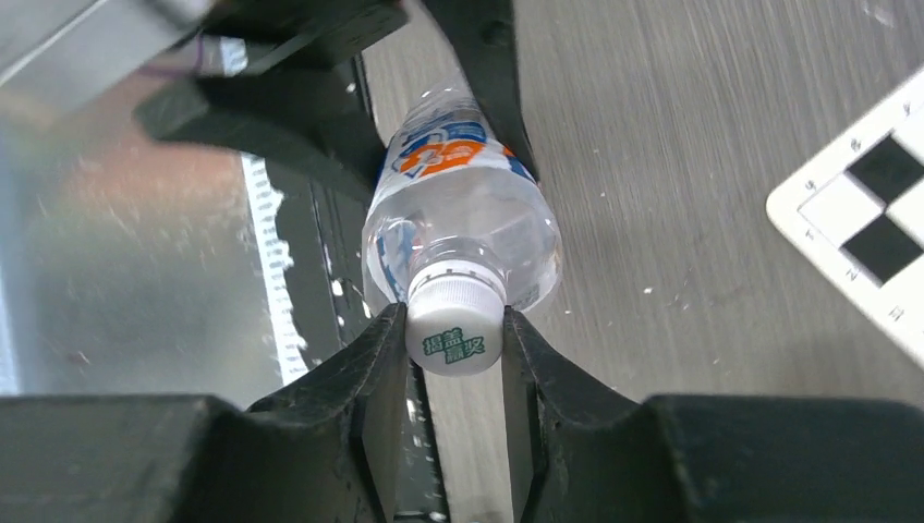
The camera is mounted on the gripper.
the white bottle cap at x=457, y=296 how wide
Somewhere near 2.6cm.
